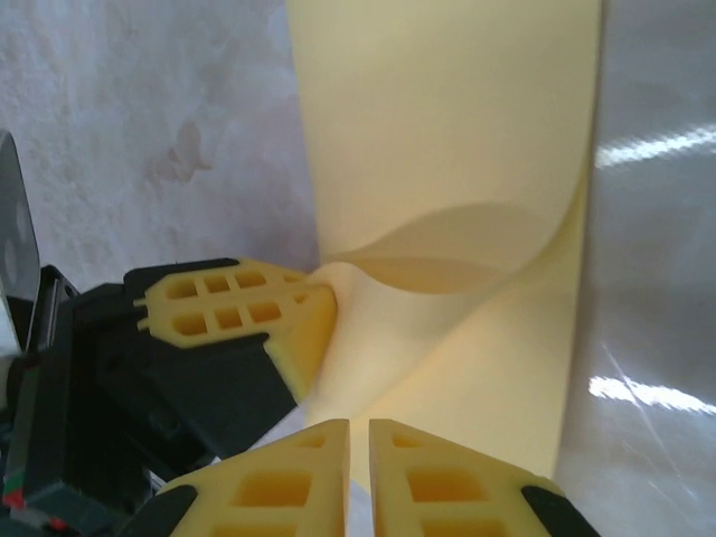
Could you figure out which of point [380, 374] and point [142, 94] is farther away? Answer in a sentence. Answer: Between point [380, 374] and point [142, 94], the more distant from the lens is point [142, 94].
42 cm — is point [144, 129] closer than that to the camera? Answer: yes
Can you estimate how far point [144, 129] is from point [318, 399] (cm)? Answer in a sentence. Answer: Point [318, 399] and point [144, 129] sit about 18.5 cm from each other.
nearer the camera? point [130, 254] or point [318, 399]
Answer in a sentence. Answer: Between point [130, 254] and point [318, 399], the one closer to the camera is point [318, 399].
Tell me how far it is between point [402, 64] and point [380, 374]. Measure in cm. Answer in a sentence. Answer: A straight line from point [402, 64] to point [380, 374] would be 9.7 cm long.
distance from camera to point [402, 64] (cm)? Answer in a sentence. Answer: Relative to the camera, point [402, 64] sits at a depth of 12.2 cm.
